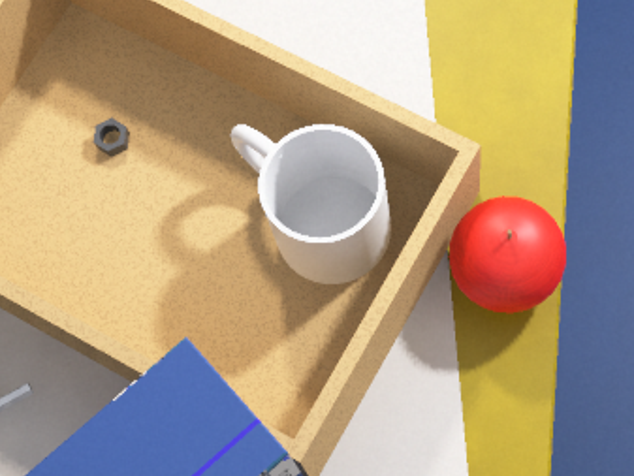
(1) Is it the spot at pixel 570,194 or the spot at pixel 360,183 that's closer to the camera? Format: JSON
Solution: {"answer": "spot at pixel 360,183"}
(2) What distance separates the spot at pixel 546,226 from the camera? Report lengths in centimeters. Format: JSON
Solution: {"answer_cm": 81.1}
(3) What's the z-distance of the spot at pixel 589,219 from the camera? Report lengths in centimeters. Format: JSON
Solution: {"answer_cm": 158.7}
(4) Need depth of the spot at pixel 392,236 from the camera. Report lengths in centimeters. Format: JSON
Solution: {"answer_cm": 87.0}
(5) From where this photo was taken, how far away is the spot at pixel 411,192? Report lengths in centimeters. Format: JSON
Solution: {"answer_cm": 87.7}
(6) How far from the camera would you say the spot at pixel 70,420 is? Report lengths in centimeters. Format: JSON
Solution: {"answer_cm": 85.6}
